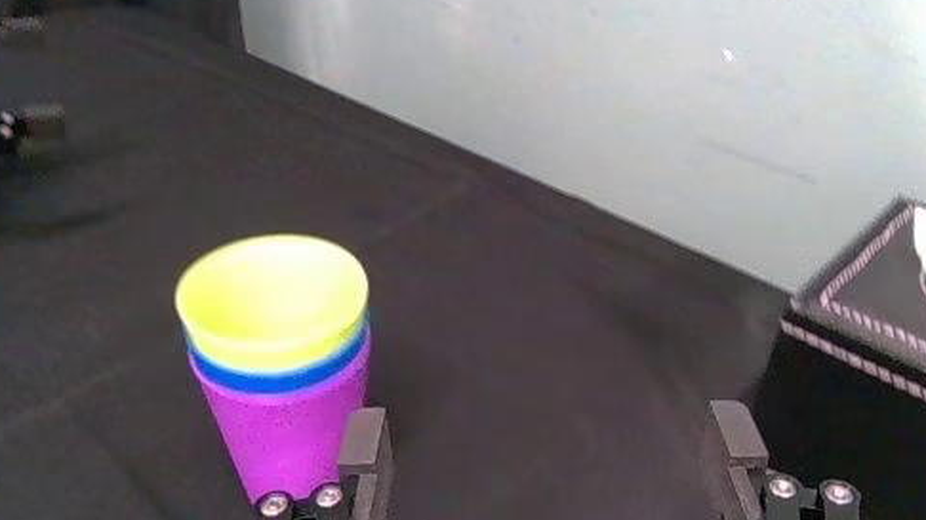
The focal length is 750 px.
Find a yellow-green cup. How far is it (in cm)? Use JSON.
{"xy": [269, 303], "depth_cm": 27.1}
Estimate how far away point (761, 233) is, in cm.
74.9
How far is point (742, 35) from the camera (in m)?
0.677
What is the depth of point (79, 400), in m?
0.352
